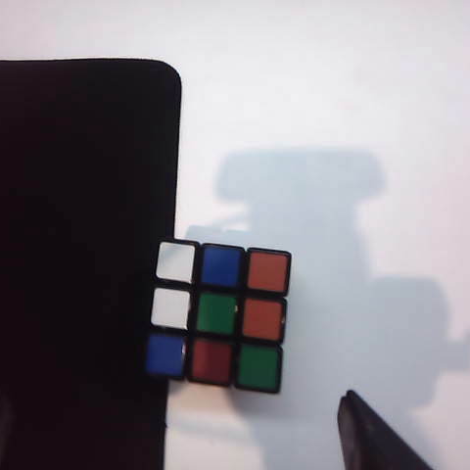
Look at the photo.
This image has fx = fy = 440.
> Is the gripper going to be short of the cube located at (218, 314) even after moving 20 cm in the direction it points?
no
